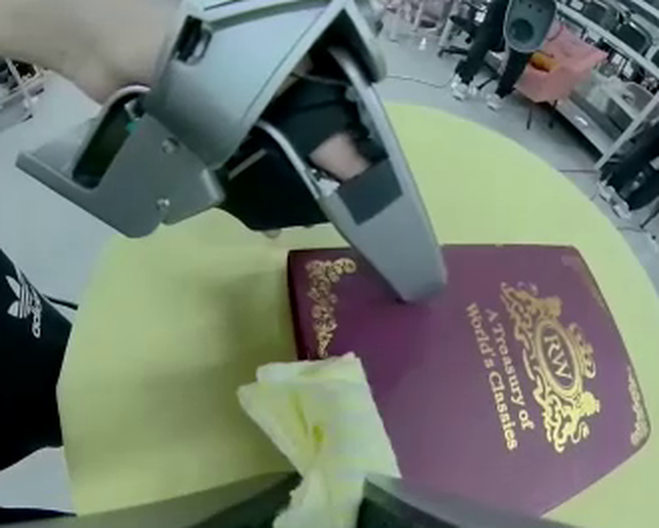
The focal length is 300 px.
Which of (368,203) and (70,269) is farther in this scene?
(70,269)

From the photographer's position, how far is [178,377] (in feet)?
0.469

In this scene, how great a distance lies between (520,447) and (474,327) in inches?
2.56

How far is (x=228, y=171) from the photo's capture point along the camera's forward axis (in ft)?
0.396

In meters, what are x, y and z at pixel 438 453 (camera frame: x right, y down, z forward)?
(0.048, 0.080, 0.108)

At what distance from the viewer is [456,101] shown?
2156 mm

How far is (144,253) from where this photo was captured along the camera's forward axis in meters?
0.184

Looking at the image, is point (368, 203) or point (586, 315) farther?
point (586, 315)

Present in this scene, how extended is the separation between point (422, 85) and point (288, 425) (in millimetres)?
2680

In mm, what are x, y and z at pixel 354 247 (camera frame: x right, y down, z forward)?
(9, -7, 114)

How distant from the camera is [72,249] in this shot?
106.7 centimetres

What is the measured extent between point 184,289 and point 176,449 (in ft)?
0.305

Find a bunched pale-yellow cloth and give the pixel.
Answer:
(320, 461)

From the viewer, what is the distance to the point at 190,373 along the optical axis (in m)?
0.145

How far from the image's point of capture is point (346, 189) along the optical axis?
0.328ft

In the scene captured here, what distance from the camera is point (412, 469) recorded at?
10.4cm

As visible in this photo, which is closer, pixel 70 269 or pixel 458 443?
pixel 458 443

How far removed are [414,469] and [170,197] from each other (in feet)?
0.472
